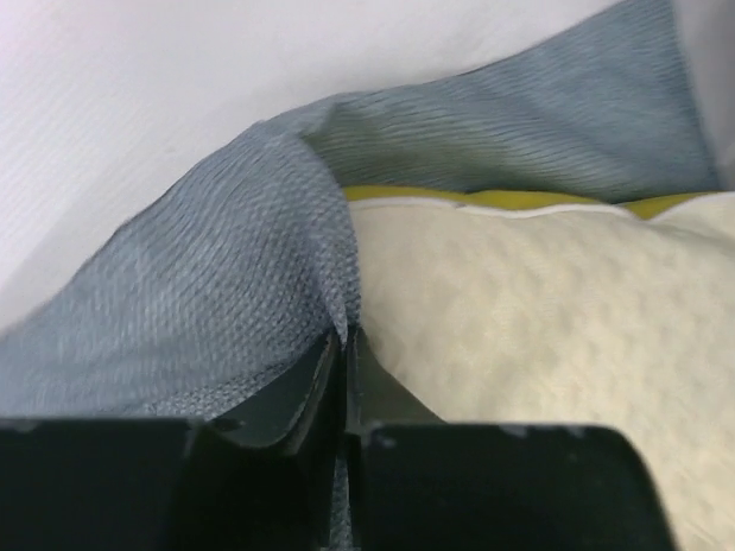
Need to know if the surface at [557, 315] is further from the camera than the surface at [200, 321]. yes
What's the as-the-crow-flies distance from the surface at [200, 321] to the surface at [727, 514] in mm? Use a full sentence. The direct distance between the surface at [200, 321] and the surface at [727, 514] works out to 226 mm.
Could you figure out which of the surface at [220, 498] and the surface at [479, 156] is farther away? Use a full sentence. Out of the surface at [220, 498] and the surface at [479, 156], the one further from the camera is the surface at [479, 156].
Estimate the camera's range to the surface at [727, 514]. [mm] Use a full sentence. From where the picture was taken, the surface at [727, 514] is about 193 mm away.
